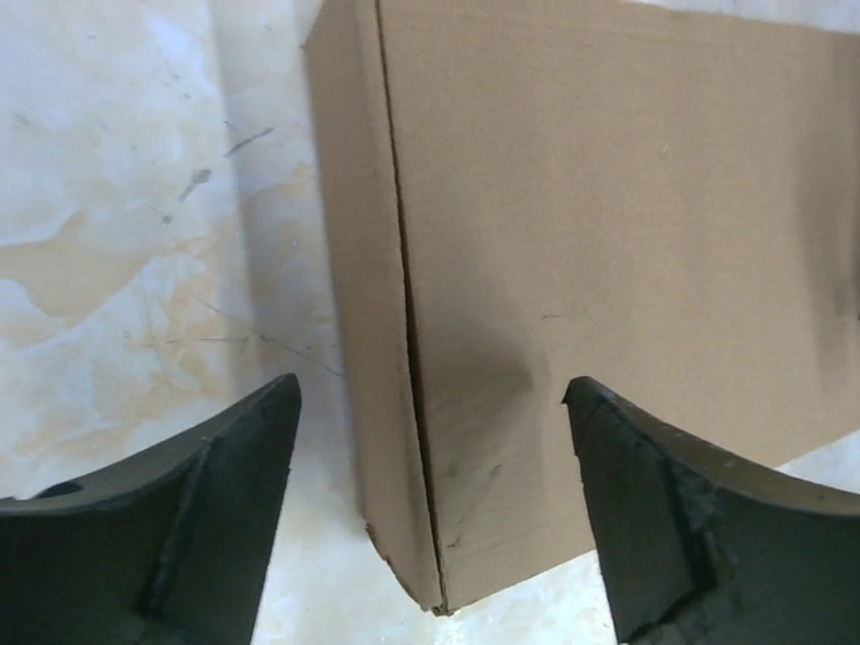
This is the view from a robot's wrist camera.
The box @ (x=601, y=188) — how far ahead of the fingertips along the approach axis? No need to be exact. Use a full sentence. The approach depth from the fingertips to the box @ (x=601, y=188) is about 2 inches.
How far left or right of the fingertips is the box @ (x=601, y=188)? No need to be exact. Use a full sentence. The lateral offset of the box @ (x=601, y=188) from the gripper fingertips is 2 inches to the right.
